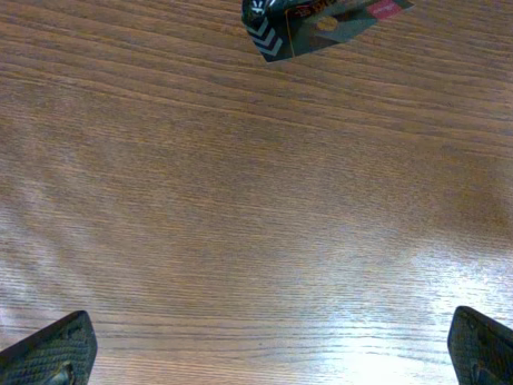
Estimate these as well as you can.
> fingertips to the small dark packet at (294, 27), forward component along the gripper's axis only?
Looks like 0.121 m.
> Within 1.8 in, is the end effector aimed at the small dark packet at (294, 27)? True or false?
False
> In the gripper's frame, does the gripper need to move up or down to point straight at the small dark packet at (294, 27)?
It's up.
